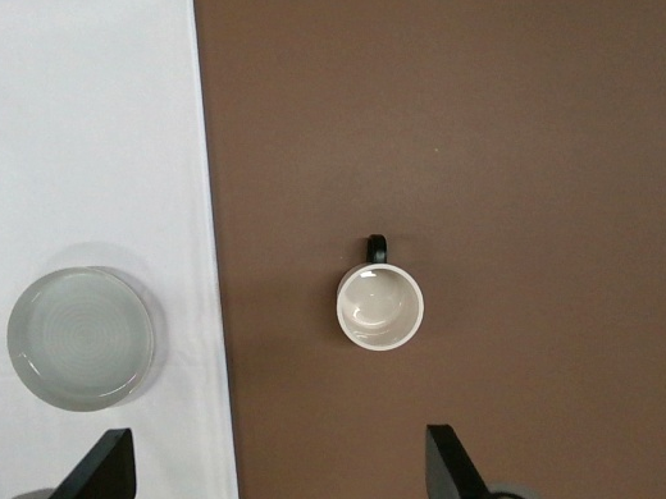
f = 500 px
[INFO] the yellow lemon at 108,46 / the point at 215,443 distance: No yellow lemon in this image
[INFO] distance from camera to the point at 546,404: 63.0 cm
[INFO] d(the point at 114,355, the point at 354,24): 50.5 cm
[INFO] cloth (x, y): 92,202
